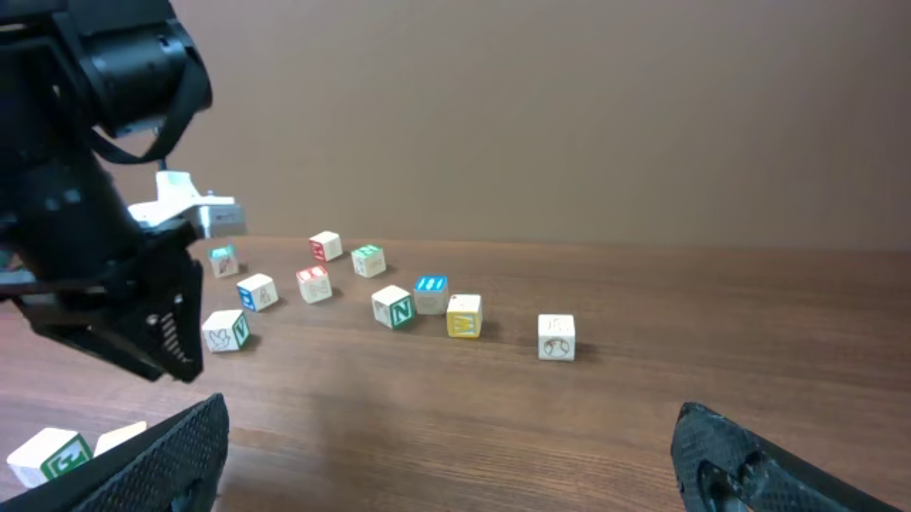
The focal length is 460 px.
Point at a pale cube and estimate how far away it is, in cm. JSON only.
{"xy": [555, 324], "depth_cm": 39.7}
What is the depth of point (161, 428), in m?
0.077
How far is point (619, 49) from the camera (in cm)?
51.5
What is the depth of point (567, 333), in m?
0.390
